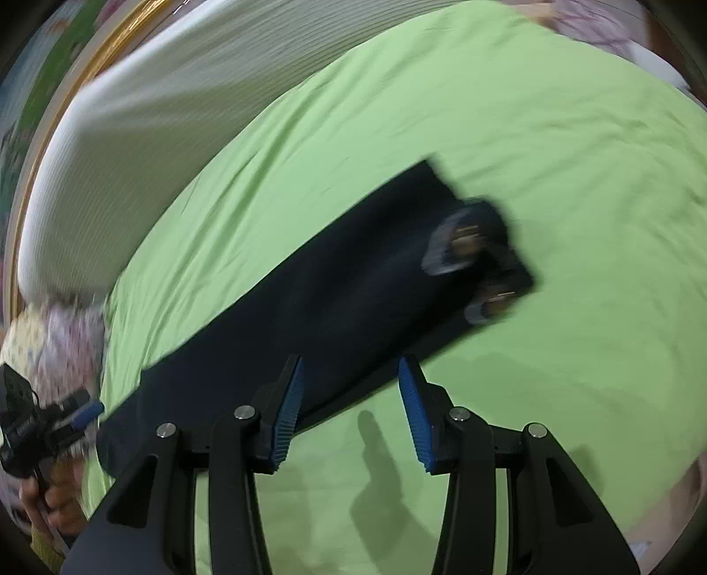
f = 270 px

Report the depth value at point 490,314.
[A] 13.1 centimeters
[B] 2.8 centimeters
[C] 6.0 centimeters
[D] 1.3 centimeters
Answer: A
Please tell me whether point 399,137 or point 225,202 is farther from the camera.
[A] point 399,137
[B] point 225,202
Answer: B
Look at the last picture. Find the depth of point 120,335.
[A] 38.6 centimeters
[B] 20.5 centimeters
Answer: A
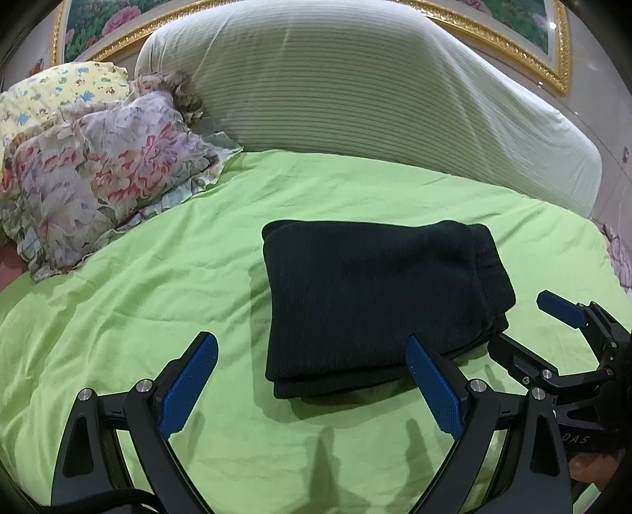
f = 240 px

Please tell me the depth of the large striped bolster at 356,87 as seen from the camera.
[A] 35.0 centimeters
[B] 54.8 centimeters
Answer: A
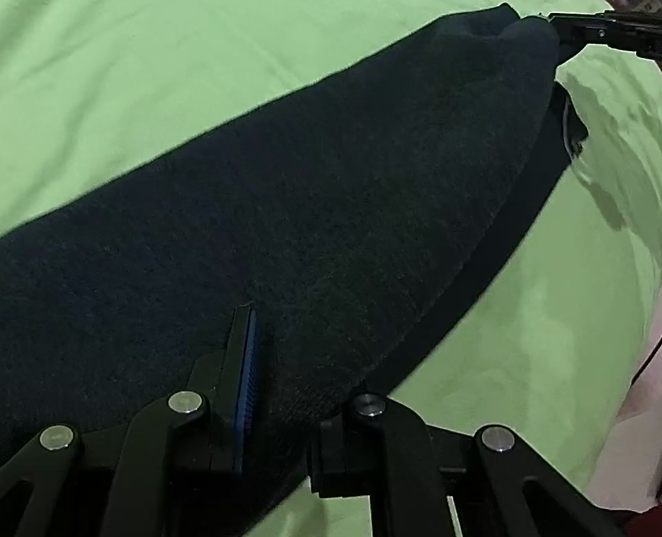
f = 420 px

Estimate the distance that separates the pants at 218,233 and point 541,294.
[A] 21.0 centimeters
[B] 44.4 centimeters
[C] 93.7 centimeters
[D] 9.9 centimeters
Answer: A
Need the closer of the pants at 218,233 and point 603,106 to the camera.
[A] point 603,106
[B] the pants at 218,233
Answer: B
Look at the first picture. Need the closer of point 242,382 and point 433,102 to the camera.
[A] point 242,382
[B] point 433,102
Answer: A
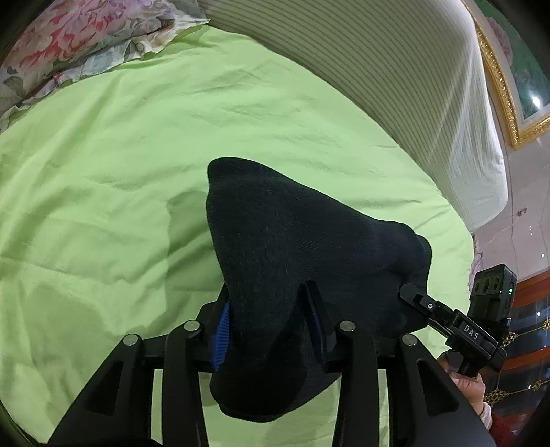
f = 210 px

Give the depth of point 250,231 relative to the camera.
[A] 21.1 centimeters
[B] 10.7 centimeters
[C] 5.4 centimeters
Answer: B
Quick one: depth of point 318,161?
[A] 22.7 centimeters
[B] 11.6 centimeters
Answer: A
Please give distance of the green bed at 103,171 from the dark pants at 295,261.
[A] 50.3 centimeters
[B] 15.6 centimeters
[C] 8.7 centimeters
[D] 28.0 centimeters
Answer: B
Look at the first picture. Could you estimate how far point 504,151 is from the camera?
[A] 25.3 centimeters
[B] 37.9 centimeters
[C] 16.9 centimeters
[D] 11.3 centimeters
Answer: C
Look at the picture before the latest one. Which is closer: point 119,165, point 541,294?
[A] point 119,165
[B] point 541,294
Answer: A
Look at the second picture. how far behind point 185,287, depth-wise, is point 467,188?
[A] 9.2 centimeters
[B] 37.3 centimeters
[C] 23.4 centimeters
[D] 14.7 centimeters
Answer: D
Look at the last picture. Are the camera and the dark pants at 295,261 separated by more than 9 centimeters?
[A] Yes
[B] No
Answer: A
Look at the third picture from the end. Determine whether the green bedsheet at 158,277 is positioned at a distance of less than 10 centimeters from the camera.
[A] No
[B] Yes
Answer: A
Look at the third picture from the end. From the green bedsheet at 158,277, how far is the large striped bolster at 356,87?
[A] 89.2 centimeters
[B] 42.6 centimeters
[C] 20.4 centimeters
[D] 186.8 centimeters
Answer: B
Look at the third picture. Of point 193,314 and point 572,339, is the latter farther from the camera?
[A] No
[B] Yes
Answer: B
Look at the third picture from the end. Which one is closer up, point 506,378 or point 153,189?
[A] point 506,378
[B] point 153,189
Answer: A
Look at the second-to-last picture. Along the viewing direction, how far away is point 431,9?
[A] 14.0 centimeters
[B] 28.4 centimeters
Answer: B
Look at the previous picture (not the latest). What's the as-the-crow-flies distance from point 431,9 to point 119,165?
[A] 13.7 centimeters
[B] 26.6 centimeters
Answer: B
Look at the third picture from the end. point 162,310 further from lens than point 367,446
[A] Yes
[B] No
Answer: A
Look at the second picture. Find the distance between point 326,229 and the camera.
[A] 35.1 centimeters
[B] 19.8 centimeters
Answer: B
